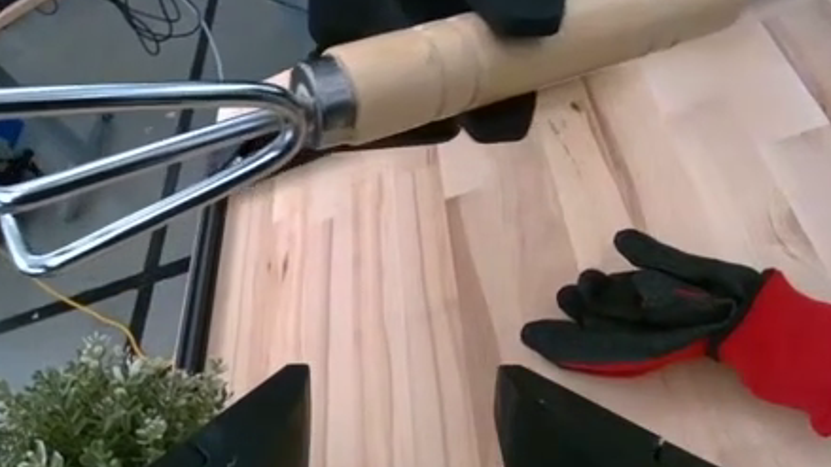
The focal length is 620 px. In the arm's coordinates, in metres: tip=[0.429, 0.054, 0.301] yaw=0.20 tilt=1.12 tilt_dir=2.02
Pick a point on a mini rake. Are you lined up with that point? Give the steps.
Mini rake: pixel (309, 106)
Spot straight below the gripper: below the image
Gap right in the image ≈ 0.002 m
Gap up in the image ≈ 0.034 m
Image right, in the arm's axes = (cos(yaw), sin(yaw)) = (cos(0.20), sin(0.20)) = (0.980, 0.199)
Image up, in the arm's axes = (-sin(yaw), cos(yaw)) = (-0.199, 0.980)
Move = gap right × image right + gap up × image up = 0.002 × (0.980, 0.199) + 0.034 × (-0.199, 0.980) = (-0.005, 0.034) m
New position = tip + move = (0.429, 0.054) + (-0.005, 0.034) = (0.424, 0.088) m
Length of the move = √((-0.005)² + 0.034²) = 0.034 m
Lined up (within 0.02 m)? 0.034 ≥ 0.02, so no
